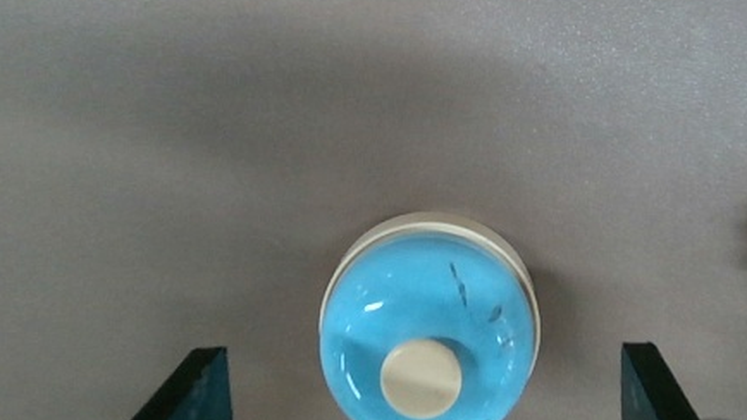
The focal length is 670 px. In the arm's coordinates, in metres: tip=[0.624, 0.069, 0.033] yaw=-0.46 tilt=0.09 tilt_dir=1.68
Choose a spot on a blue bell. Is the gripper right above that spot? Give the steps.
Blue bell: at (427, 331)
Spot straight below the gripper: (424, 357)
Gap right in the picture ≈ 0.000 m
Gap up in the picture ≈ 0.006 m
Picture right, in the arm's axes = (cos(yaw), sin(yaw)) = (cos(-0.46), sin(-0.46)) = (0.896, -0.444)
Picture up, in the arm's axes = (-sin(yaw), cos(yaw)) = (0.444, 0.896)
Move = gap right * picture right + gap up * picture up = 0.000 * (0.896, -0.444) + 0.006 * (0.444, 0.896) = (0.003, 0.005) m
Goal = tip + move = (0.624, 0.069) + (0.003, 0.005) = (0.627, 0.074) m
Length of the move = sqrt(0.003^2 + 0.005^2) = 0.006 m
Lined up (within 0.02 m)? 0.006 < 0.02, so yes
